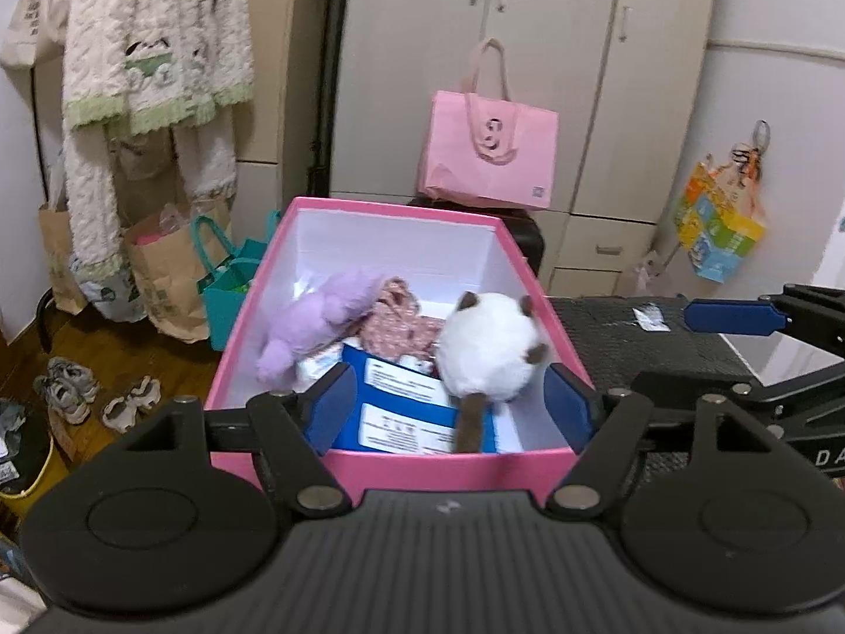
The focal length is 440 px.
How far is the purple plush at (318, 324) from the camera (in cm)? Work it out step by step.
Actual size: about 4.0 cm
Edge pixels: (300, 296), (331, 342)
Apparent size = sqrt((331 - 300)^2 + (342 - 296)^2) = 55 px
Distance from the camera = focal length * actual size / apparent size = 440 * 4.0 / 55 = 32.0 cm
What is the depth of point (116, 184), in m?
1.08
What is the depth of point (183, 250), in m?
0.94
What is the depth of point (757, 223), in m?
0.84
